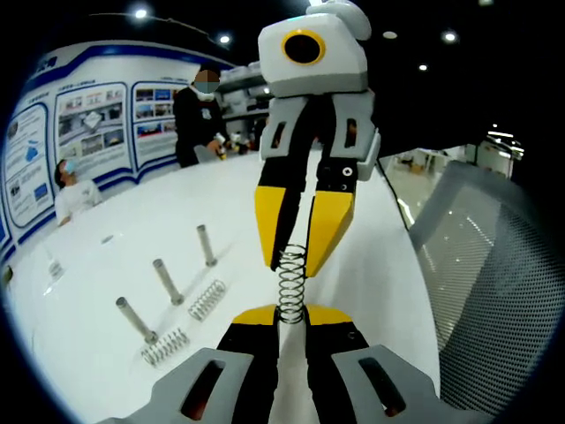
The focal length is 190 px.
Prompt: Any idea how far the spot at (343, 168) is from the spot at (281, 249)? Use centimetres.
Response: Roughly 6 cm.

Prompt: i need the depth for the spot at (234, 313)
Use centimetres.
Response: 17 cm from the camera.

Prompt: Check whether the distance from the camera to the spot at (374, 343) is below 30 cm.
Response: Yes.

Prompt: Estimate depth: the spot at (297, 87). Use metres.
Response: The spot at (297, 87) sits about 0.11 m away.

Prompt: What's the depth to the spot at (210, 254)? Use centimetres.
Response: Estimated at 23 cm.

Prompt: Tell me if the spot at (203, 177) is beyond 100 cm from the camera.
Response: No.

